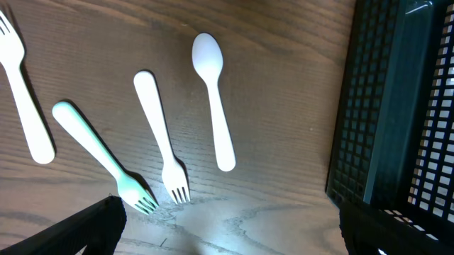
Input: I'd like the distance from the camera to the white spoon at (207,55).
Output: Close to 0.257 m.
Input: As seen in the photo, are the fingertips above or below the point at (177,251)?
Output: The fingertips appear above the point at (177,251) in the photo.
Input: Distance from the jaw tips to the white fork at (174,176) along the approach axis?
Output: Roughly 0.147 m.
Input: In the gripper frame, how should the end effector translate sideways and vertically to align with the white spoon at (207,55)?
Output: In the gripper's own frame, pointing the fingers straight at the white spoon at (207,55) calls for a shift of 0.024 m to the left and 0.032 m up.
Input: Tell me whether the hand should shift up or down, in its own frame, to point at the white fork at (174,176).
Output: In the gripper frame, pointing straight at the white fork at (174,176) requires the gripper to move down.
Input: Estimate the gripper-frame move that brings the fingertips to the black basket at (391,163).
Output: Move 0.214 m to the right, 0.102 m down and 0.178 m forward.
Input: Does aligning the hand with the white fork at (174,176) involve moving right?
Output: No.
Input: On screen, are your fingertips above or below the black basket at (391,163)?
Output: The fingertips appear below the black basket at (391,163) in the image.
